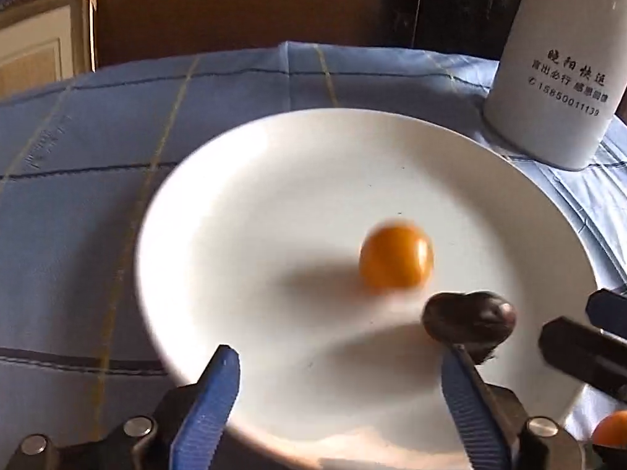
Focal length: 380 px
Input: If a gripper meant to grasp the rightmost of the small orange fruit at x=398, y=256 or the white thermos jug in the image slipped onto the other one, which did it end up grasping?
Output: the small orange fruit
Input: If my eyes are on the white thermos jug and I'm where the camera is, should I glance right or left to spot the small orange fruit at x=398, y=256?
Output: left
